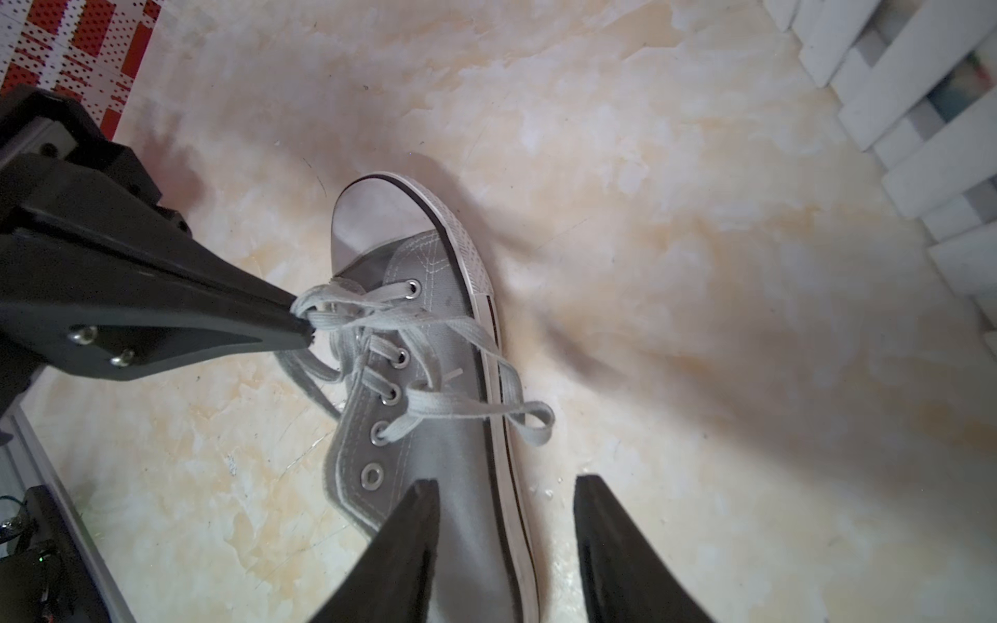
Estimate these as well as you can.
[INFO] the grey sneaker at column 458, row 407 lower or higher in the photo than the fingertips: higher
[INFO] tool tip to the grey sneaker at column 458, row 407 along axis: 5.7 cm
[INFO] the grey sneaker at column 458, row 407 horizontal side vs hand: left
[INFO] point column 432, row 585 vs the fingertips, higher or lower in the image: lower
